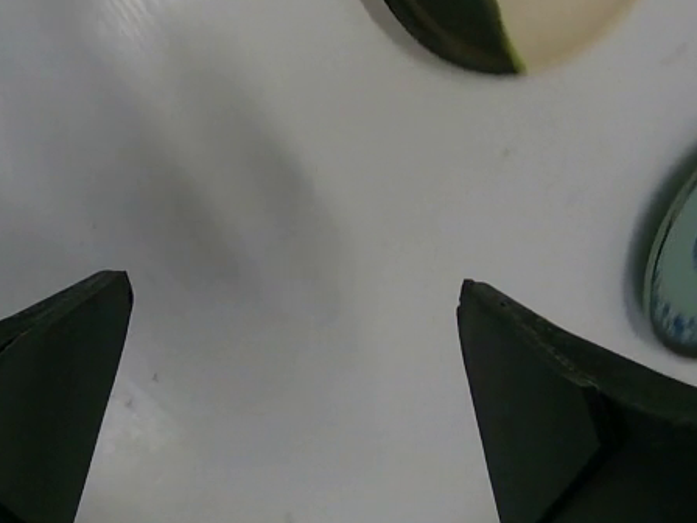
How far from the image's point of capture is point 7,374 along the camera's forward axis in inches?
3.58

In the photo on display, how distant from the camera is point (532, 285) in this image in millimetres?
320

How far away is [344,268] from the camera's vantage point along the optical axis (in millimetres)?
267

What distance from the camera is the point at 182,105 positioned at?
0.691ft

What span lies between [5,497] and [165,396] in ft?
0.548

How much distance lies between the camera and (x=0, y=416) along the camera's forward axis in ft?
0.295

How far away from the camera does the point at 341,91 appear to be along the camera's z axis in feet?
0.766

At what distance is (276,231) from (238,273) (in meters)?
0.023

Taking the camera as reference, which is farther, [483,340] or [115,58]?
[115,58]

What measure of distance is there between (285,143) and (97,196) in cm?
7.2

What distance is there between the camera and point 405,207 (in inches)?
10.55

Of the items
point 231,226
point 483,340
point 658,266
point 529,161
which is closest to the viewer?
point 483,340

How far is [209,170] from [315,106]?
4.7 centimetres

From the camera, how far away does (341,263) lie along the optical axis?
26.6 cm

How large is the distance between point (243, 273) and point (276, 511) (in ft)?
0.442

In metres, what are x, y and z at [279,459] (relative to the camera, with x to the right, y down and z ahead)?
(-0.034, 0.095, 0.297)

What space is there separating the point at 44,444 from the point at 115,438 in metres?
0.162

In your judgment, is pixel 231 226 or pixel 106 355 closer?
pixel 106 355

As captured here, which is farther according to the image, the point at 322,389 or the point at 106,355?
the point at 322,389

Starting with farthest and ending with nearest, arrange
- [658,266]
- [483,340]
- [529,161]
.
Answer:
[658,266]
[529,161]
[483,340]

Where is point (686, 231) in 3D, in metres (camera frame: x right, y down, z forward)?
(0.188, -0.017, 0.349)

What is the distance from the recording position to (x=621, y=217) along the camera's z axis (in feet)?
1.073

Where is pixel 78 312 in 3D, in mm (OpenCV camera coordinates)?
(-53, 10, 118)
